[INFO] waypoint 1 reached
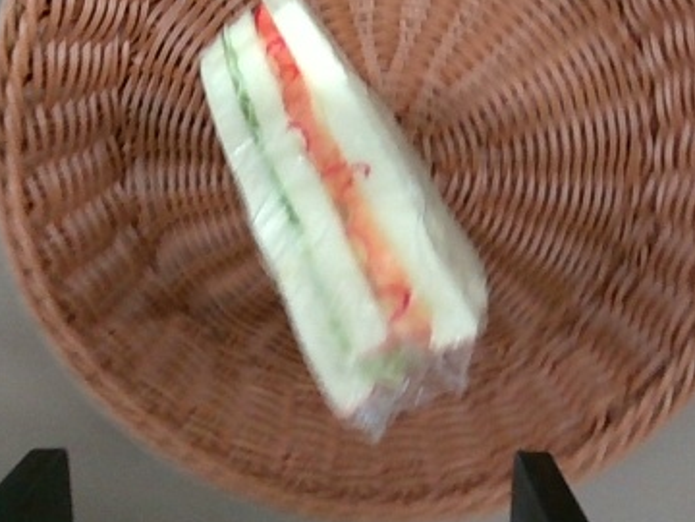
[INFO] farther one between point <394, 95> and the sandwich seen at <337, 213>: point <394, 95>
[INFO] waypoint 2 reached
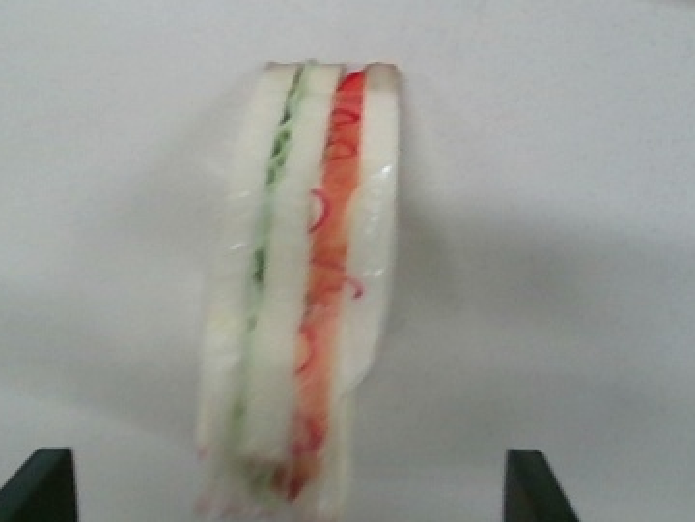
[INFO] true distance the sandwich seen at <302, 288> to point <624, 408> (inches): 6
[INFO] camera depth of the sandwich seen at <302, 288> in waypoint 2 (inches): 8
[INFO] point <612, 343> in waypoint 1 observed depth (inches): 12
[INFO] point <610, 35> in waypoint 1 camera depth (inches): 11
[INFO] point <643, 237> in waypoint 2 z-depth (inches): 11
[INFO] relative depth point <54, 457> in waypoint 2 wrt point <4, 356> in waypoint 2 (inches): -6
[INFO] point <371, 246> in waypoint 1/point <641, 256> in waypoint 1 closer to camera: point <371, 246> in waypoint 1
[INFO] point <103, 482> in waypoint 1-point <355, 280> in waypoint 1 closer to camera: point <355, 280> in waypoint 1
